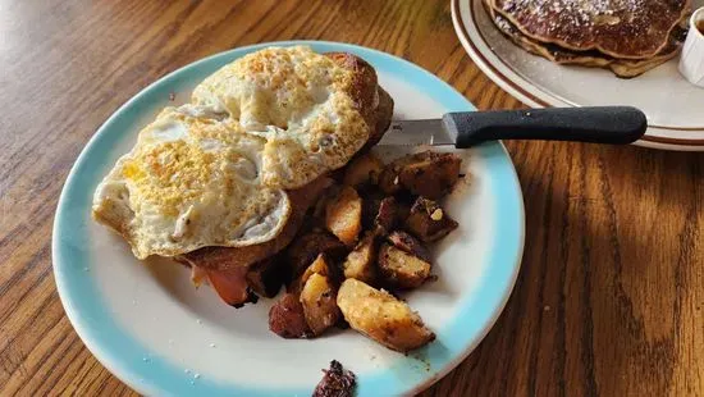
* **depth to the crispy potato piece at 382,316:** 43.0 cm
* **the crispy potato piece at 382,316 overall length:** 4.6 cm
